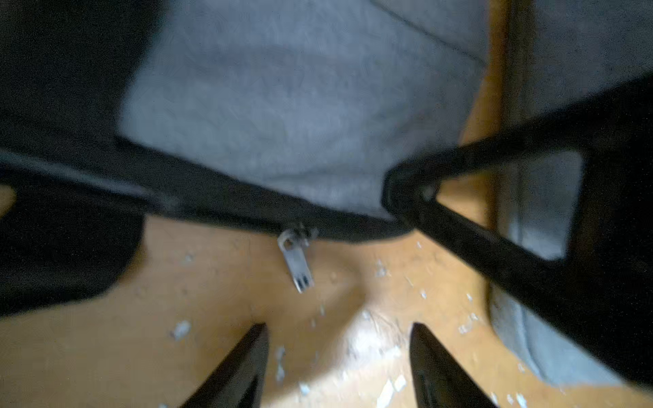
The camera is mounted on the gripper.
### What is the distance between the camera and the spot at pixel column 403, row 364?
Looking through the camera, the spot at pixel column 403, row 364 is about 11.7 cm away.

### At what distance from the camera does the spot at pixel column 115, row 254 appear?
The spot at pixel column 115, row 254 lies at roughly 7.6 cm from the camera.

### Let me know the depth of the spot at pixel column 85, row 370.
In camera coordinates, the spot at pixel column 85, row 370 has a depth of 7.6 cm.

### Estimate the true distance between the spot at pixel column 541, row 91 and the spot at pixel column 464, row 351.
The vector from the spot at pixel column 541, row 91 to the spot at pixel column 464, row 351 has a length of 14.1 cm.

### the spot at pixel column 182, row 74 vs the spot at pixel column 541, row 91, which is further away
When the spot at pixel column 182, row 74 and the spot at pixel column 541, row 91 are compared by camera distance, the farther is the spot at pixel column 541, row 91.

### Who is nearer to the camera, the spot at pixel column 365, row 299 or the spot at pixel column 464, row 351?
Looking at the spot at pixel column 365, row 299 and the spot at pixel column 464, row 351, the camera sits closer to the spot at pixel column 365, row 299.

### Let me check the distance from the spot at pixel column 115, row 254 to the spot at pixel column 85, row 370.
The direct distance between the spot at pixel column 115, row 254 and the spot at pixel column 85, row 370 works out to 3.8 cm.

